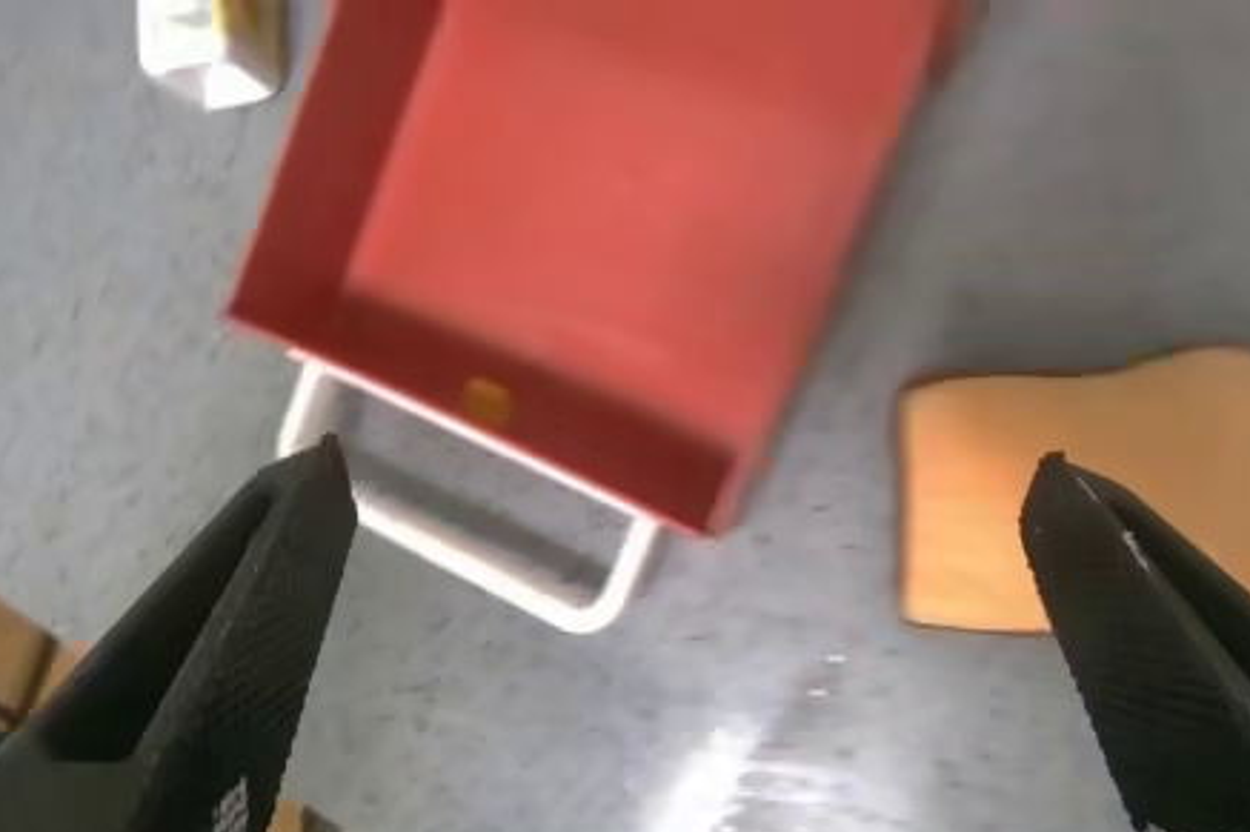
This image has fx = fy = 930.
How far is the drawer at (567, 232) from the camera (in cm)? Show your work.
Physical span ≈ 20.1 cm
Opposite edges: (299, 115), (813, 339)
Span in the image = √((813 − 299)² + (339 − 115)²) = 561 px
Distance from the camera = focal length × physical span / span in the image = 930 × 20.1 / 561 = 33.3 cm
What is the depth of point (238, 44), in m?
0.368
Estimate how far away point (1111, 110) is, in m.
0.306
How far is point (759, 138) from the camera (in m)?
0.329
